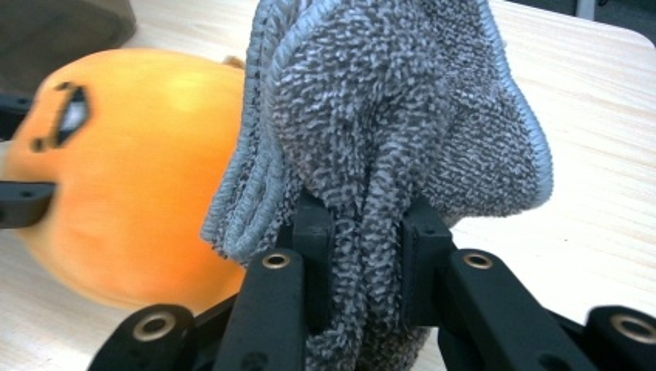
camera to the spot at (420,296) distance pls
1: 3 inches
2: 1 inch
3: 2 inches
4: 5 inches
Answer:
1: 3 inches
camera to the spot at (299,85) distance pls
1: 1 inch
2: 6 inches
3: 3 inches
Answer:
3: 3 inches
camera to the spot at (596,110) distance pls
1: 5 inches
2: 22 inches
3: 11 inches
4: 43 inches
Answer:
3: 11 inches
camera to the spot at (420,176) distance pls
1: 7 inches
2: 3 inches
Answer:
2: 3 inches
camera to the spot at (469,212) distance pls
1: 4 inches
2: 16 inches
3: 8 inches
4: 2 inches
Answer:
1: 4 inches
